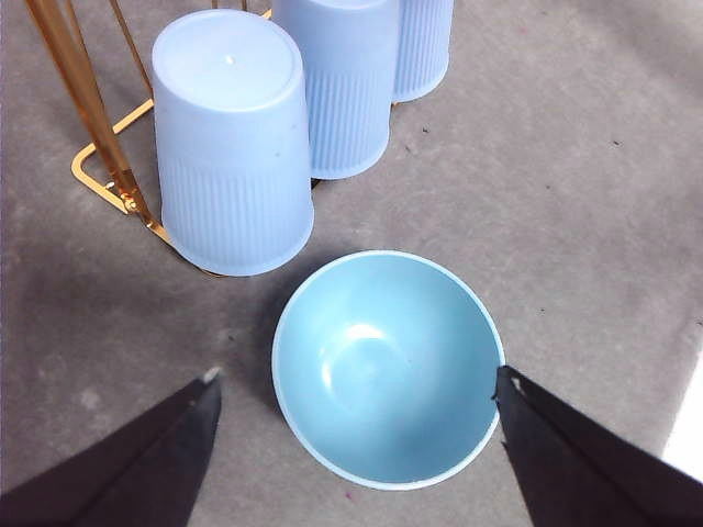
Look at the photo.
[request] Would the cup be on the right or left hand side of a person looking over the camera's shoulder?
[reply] left
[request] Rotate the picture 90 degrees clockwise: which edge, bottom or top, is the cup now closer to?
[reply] top
